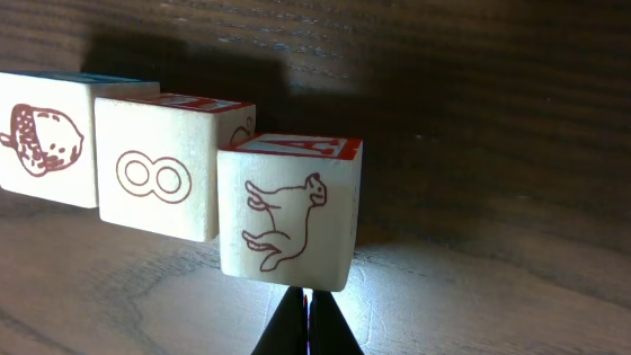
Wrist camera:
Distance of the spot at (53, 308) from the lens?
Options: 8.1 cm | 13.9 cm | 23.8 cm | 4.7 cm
13.9 cm
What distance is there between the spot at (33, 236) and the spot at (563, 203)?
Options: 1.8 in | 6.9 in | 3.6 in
6.9 in
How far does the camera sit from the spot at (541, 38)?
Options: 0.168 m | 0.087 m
0.087 m
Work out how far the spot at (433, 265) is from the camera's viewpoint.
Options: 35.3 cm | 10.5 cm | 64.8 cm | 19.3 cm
10.5 cm
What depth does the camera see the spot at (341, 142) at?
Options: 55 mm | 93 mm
93 mm
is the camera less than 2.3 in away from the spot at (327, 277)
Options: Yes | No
No
